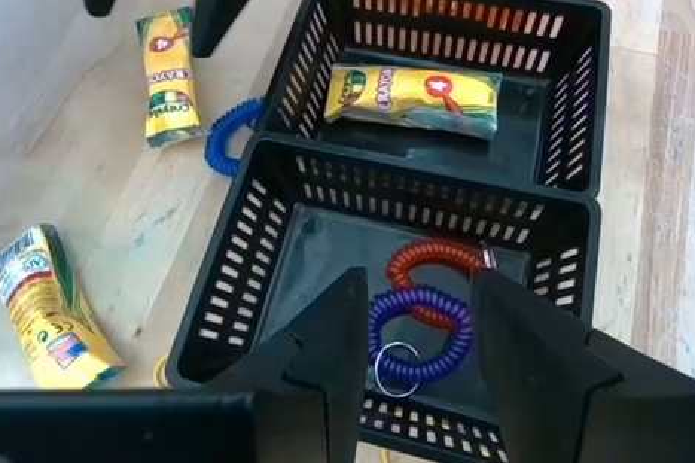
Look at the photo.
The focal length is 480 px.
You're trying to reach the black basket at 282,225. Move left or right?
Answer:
Left
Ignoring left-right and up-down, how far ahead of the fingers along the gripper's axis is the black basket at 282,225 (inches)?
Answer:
5.2 inches
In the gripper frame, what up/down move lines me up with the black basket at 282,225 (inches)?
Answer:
1.7 inches down
